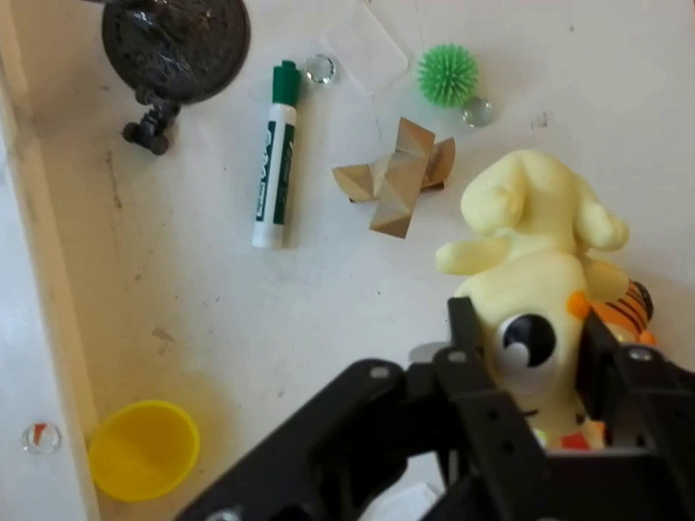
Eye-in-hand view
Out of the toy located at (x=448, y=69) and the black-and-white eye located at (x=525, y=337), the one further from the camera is the toy.
